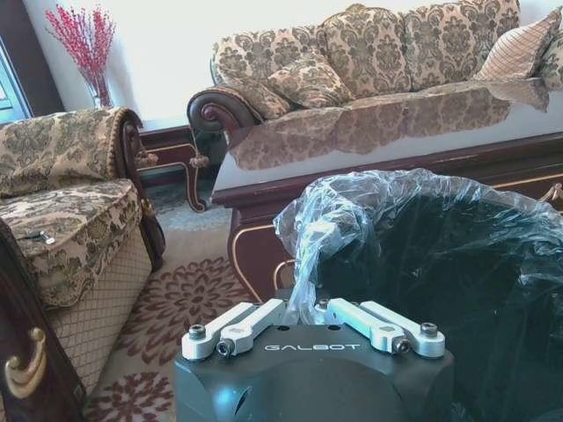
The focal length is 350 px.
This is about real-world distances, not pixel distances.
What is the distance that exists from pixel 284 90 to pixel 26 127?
50.48 inches

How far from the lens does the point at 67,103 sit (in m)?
2.415

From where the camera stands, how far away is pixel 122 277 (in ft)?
3.555

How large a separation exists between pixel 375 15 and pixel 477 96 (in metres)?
1.262

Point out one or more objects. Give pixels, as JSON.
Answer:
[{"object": "clear liner", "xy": [387, 206]}]

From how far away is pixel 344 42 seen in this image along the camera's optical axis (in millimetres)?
2175

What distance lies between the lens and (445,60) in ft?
7.165

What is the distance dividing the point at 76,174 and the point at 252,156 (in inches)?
25.08

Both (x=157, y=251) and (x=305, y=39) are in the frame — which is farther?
(x=305, y=39)

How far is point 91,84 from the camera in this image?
2216 millimetres

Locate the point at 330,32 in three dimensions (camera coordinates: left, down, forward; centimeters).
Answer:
(-30.4, -116.3, 217.9)

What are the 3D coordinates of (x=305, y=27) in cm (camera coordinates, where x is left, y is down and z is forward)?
(-14.5, -118.0, 214.9)

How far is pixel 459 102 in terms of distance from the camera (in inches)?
45.26

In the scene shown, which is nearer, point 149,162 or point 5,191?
point 5,191

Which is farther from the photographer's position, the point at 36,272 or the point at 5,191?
the point at 5,191

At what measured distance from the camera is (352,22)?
7.103 ft

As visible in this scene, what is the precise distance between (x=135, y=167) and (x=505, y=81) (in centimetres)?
187.0

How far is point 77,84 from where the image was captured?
2.379m
